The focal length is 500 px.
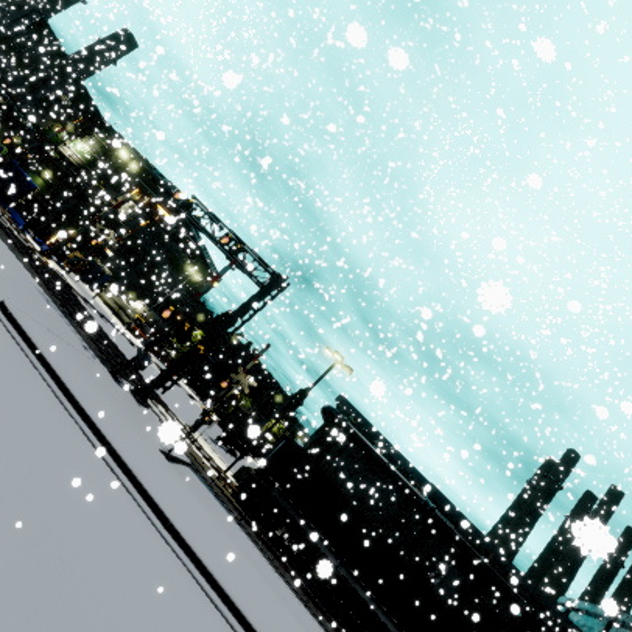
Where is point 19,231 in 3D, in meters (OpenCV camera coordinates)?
(-21.62, -6.47, 37.81)

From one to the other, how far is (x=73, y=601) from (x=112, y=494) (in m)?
4.85

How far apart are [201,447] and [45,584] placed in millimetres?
24894

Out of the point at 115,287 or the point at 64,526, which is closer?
the point at 64,526

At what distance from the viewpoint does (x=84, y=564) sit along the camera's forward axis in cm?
823

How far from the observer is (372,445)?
44.5 m

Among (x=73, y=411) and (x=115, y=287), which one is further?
(x=73, y=411)

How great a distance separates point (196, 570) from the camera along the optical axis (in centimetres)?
1262

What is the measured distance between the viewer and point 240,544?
20.2m

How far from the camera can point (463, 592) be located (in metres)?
33.9

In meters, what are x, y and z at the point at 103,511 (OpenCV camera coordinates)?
(-4.11, 3.75, 10.58)

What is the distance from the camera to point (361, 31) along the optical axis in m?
3.28

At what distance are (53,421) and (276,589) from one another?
11391mm

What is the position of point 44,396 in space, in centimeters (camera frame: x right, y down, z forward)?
(-662, 188, 1306)

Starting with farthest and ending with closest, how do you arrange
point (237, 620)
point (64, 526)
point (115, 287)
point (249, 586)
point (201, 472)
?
point (201, 472) > point (249, 586) > point (237, 620) > point (115, 287) > point (64, 526)

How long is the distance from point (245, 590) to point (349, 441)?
32514 mm

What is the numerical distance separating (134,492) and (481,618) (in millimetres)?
29254

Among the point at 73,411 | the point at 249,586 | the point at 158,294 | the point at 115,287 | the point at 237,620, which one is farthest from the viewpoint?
the point at 158,294

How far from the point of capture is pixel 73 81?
59.5m

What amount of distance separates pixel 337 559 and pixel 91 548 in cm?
1999

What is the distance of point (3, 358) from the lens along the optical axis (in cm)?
1254

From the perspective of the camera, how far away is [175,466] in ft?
69.9

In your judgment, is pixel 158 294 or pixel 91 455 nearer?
pixel 91 455
